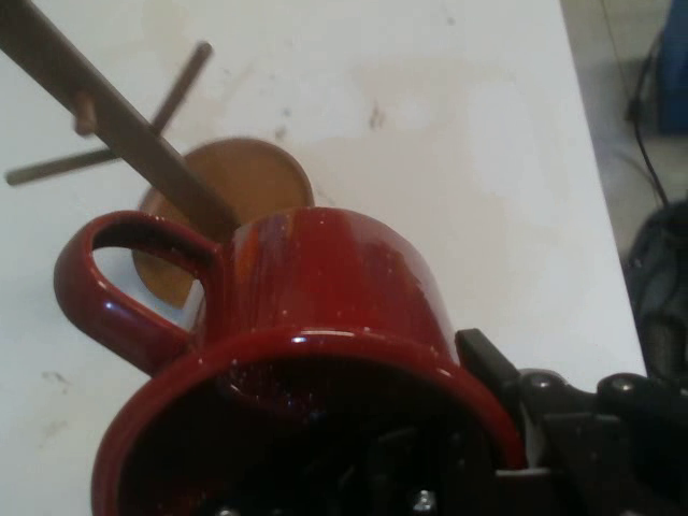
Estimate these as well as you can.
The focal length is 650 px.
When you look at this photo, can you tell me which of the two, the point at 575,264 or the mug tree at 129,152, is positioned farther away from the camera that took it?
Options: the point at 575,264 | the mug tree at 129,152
the point at 575,264
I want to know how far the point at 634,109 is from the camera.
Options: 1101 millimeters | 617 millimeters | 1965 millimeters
1101 millimeters
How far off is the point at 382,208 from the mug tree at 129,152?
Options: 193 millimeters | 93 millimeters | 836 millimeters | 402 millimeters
193 millimeters
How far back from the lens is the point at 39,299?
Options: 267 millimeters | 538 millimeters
538 millimeters
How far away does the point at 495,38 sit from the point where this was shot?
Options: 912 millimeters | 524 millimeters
524 millimeters
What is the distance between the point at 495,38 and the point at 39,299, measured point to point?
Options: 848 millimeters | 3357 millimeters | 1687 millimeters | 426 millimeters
426 millimeters
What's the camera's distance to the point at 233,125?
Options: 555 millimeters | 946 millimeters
555 millimeters
